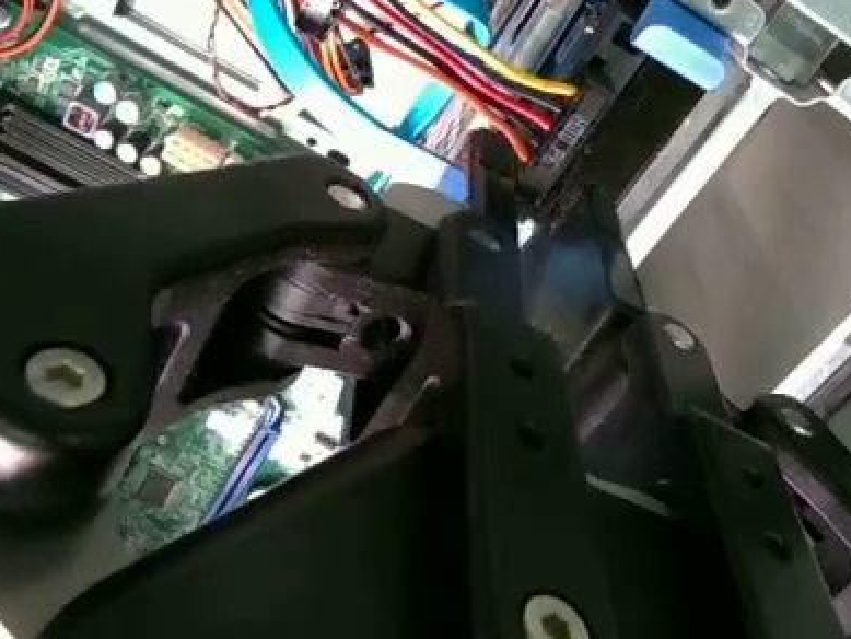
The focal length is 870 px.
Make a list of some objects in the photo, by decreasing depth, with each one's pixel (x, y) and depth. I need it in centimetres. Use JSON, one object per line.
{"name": "blue flat cable", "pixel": [235, 489], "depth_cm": 39.6}
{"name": "black cable connector", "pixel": [364, 66], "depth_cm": 27.5}

